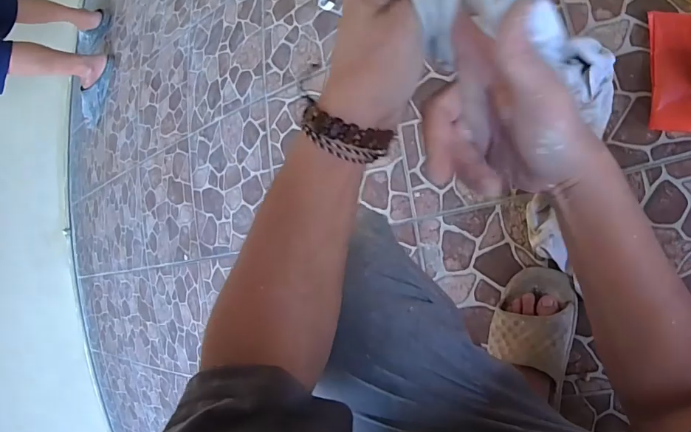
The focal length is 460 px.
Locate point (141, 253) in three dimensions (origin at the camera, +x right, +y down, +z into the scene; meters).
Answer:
(-0.606, 0.125, 1.238)

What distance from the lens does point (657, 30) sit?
17.36 inches

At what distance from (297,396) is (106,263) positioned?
1408mm

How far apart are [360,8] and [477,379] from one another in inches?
11.33

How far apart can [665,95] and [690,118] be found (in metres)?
0.04

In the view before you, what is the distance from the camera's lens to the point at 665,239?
0.46 metres

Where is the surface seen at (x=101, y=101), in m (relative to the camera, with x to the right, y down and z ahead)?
(-0.913, -0.363, 1.450)

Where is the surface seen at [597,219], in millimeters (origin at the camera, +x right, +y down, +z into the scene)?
(150, 5, 243)

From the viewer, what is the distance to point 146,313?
4.075 feet

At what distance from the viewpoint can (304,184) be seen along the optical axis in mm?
262

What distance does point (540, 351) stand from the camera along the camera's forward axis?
20.17 inches

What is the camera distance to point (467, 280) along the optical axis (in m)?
0.64

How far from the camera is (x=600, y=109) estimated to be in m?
0.45

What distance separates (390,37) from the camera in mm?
225

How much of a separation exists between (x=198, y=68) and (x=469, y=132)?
0.97 m

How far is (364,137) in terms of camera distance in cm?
25.5
